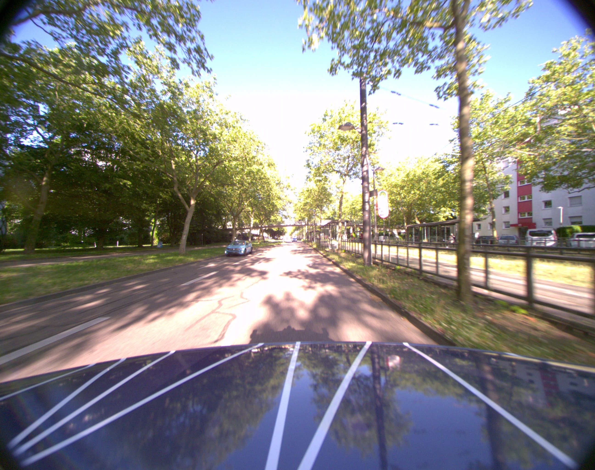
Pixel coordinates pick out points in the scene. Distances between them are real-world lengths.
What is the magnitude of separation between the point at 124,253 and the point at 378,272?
21.5 m

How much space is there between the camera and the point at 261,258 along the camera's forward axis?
57.4 ft

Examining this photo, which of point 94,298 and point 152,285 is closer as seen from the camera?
point 94,298

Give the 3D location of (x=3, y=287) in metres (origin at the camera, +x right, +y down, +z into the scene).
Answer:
(-9.45, 1.59, 6.68)

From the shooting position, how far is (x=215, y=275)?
10104 mm

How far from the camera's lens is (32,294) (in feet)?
20.5

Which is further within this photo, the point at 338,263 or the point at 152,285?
the point at 338,263

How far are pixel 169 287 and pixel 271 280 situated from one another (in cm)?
374

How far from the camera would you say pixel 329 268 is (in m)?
10.9

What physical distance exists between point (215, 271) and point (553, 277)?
13.8 meters

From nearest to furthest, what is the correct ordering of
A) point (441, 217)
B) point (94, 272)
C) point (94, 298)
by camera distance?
point (94, 298) < point (94, 272) < point (441, 217)

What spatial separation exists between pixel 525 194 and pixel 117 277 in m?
53.1

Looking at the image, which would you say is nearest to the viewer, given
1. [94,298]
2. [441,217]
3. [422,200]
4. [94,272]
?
[94,298]

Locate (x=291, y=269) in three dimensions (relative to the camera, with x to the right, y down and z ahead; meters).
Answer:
(-0.40, 1.69, 10.90)

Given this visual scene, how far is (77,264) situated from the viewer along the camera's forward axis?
1069 centimetres

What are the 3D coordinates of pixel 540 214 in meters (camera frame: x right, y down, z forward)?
(38.00, -3.51, 32.79)

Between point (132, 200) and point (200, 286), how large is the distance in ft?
50.1

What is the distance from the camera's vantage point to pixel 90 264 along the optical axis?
11051 mm

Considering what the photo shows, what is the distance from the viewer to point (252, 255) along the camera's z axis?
20.2 m

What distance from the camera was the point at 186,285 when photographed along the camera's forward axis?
26.4 ft

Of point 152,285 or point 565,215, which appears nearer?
point 152,285

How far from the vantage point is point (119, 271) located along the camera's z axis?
10125 millimetres

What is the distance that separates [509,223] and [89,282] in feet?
178
